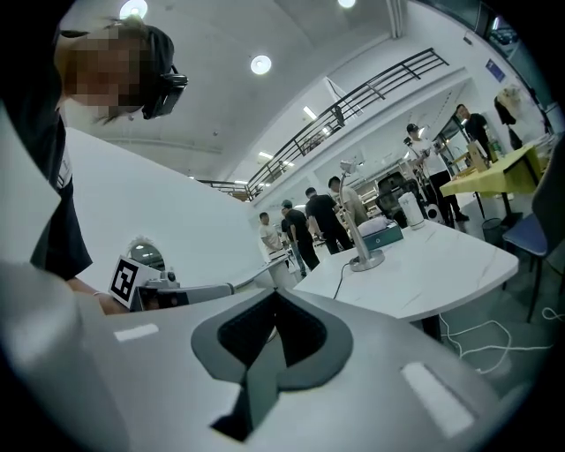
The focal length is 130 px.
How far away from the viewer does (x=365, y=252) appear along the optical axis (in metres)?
0.478

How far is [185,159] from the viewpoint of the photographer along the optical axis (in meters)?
4.907

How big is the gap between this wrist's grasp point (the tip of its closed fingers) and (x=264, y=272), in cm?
204.1

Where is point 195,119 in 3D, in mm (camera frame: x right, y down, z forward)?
(-2916, -3638, 3491)

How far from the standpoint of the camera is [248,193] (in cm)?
499.1

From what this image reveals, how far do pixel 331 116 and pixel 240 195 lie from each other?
3.905 m

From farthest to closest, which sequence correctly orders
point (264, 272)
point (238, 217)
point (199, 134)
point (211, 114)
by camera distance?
point (199, 134), point (211, 114), point (238, 217), point (264, 272)

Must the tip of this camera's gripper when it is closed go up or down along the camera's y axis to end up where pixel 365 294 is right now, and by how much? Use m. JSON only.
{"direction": "down", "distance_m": 0.136}

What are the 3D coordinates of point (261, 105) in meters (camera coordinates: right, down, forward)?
(-0.586, -3.942, 3.567)

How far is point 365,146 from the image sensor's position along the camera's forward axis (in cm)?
283.8

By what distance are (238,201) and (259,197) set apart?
1.970m

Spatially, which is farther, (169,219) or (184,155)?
(184,155)

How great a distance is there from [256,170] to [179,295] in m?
7.696

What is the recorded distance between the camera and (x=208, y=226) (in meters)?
1.870

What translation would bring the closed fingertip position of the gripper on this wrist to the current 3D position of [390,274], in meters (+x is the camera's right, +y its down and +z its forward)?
(0.338, 0.096, 0.211)

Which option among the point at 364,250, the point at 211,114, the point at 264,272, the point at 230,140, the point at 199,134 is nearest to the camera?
the point at 364,250

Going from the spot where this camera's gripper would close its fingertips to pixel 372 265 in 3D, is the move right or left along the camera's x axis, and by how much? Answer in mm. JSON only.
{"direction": "right", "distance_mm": 347}

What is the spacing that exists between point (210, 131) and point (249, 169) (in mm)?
2789

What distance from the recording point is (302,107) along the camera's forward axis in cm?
414.8

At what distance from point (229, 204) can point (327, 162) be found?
8.081ft

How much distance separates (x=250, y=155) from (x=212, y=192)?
4.547 metres

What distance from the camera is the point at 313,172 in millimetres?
3206

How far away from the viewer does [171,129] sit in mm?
3364

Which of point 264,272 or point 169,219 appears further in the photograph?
point 264,272

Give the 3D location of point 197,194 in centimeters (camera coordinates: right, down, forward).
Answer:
(-130.3, -46.7, 190.8)

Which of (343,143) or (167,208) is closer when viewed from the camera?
(167,208)

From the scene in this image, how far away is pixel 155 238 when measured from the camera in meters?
1.257
